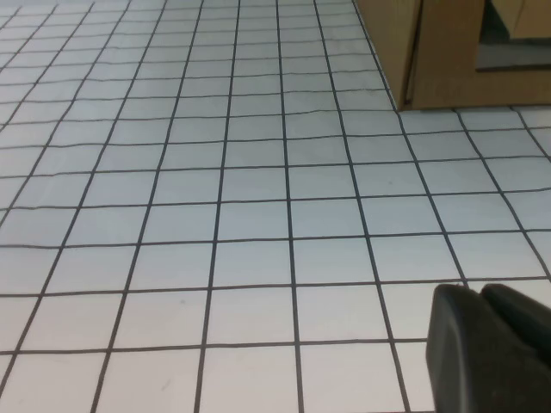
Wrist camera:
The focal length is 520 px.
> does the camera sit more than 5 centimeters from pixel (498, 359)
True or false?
true
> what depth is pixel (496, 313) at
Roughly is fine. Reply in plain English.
The z-distance from the camera to pixel (496, 313) is 10 centimeters.
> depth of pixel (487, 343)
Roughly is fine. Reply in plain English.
From where the picture was taken, pixel (487, 343) is about 9 centimeters away.
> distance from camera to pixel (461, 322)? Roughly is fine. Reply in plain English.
In this image, the depth of pixel (461, 322) is roughly 10 centimeters.
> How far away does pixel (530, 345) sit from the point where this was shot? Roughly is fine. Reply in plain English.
The distance between the camera and pixel (530, 345) comes out to 9 centimeters.
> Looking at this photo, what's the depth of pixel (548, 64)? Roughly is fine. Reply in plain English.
From the look of it, pixel (548, 64) is 42 centimeters from the camera.
